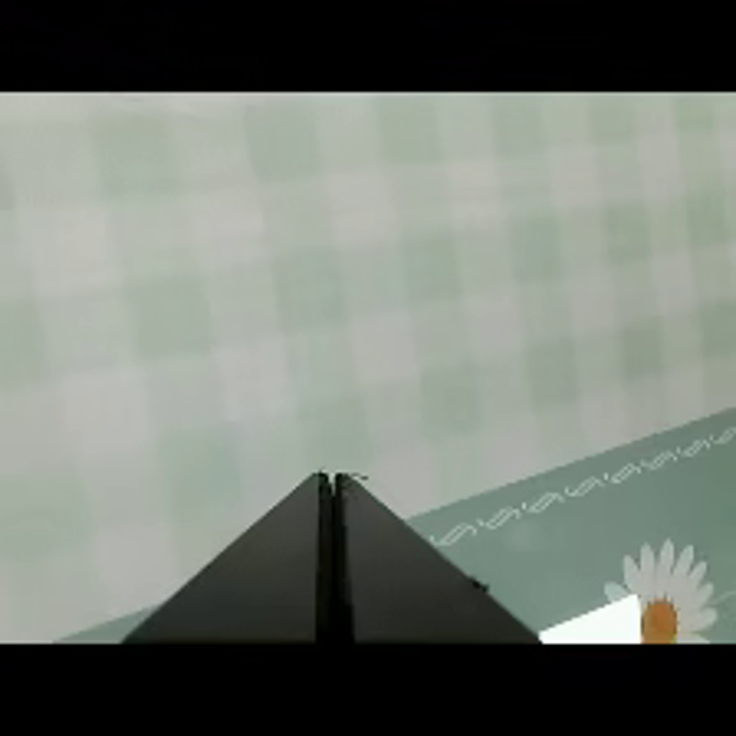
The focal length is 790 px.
Let me know the depth of the surface at x=211, y=198. [centimetres] Leave out the unit. 39.7
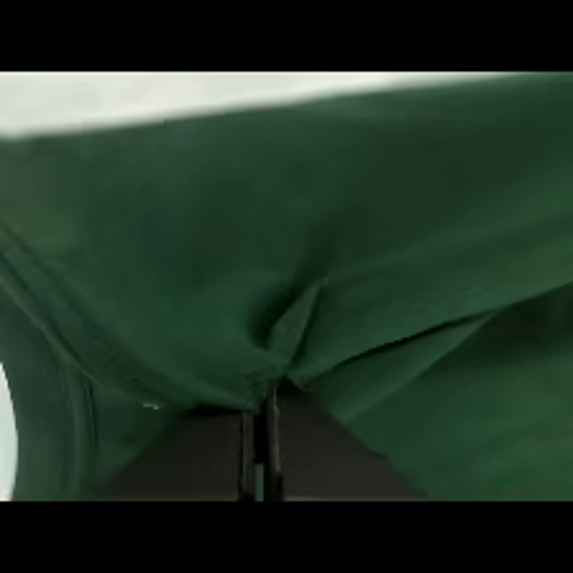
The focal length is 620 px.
Let me know the depth of the surface at x=80, y=108. [centimetres] Leave out the unit. 22.7
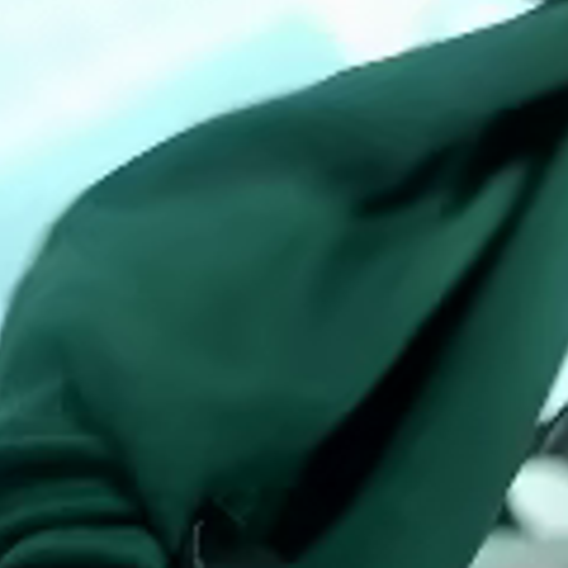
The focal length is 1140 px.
Let me know the depth of the surface at x=423, y=30. [centimetres] Leave out the unit. 103.4
